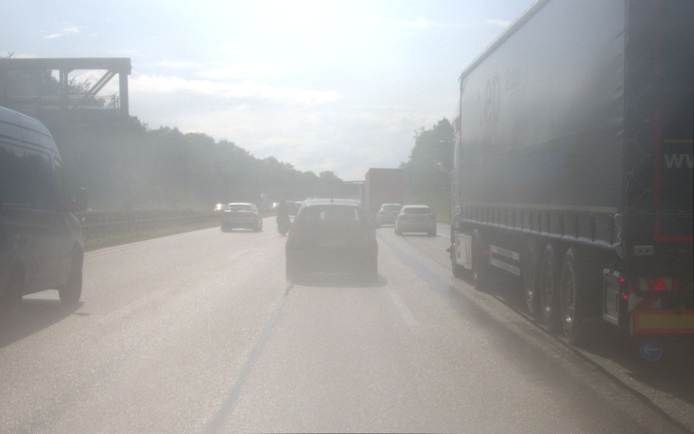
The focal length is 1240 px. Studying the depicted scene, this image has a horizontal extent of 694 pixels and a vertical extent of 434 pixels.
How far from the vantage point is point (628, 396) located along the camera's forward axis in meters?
10.0

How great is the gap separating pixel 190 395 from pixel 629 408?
3.47m

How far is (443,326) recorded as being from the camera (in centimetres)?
1563

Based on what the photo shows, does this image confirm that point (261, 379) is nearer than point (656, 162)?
No

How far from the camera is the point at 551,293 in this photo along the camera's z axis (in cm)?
1538

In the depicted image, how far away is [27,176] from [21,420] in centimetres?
635

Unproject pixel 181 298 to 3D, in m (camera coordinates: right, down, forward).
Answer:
(-2.60, 1.36, 19.76)

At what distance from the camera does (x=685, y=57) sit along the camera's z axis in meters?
9.78

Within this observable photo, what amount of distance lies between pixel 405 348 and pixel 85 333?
12.5 ft

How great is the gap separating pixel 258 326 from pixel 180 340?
2.09m

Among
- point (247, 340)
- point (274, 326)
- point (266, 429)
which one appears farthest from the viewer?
point (274, 326)

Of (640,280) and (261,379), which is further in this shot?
(261,379)

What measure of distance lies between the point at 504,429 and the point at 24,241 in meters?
7.75

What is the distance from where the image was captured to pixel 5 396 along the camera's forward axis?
384 inches

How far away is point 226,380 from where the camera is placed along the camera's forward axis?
10873mm

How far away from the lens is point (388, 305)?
61.3 ft

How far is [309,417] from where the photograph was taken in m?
8.88

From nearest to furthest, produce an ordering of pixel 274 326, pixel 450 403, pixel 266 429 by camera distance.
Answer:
pixel 266 429 < pixel 450 403 < pixel 274 326

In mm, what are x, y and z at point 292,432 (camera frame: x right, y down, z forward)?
(-354, 1476, 8373)

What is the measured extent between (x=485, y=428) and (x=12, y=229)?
7245 mm

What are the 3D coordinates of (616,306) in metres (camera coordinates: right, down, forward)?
(2.67, 0.92, 12.15)

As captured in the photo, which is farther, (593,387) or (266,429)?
(593,387)

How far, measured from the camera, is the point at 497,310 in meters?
18.3
